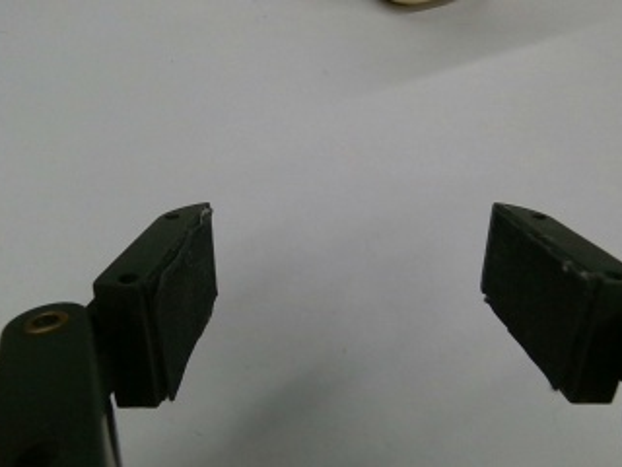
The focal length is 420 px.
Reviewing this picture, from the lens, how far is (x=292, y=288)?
0.151 meters

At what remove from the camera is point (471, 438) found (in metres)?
0.128

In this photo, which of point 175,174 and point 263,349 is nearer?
point 263,349

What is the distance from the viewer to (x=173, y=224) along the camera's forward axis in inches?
3.68

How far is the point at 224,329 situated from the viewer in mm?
142

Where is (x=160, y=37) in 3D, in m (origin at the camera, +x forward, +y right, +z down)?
(0.219, -0.078, -0.101)

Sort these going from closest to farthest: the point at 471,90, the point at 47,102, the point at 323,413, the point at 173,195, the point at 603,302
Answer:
1. the point at 603,302
2. the point at 323,413
3. the point at 173,195
4. the point at 47,102
5. the point at 471,90

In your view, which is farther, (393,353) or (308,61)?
(308,61)

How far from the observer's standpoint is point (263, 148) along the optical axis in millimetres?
184

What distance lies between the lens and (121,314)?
7.1cm

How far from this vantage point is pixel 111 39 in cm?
21.6

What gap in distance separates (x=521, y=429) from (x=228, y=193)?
13.3 centimetres

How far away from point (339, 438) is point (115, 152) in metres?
0.141

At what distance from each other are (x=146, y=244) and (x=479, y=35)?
233 mm

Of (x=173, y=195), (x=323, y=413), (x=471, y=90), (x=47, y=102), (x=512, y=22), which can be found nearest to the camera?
(x=323, y=413)

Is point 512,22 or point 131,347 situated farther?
point 512,22

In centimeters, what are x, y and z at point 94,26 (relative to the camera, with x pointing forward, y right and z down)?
(22.1, -11.3, -10.8)

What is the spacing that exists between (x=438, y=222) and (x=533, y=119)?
0.087m

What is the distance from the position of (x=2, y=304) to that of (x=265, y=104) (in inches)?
5.13

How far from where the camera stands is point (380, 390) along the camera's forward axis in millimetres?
134

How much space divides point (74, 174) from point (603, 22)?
0.311 metres

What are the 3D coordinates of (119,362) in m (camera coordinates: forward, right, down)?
(0.074, -0.033, 0.023)

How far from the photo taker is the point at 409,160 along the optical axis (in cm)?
18.7
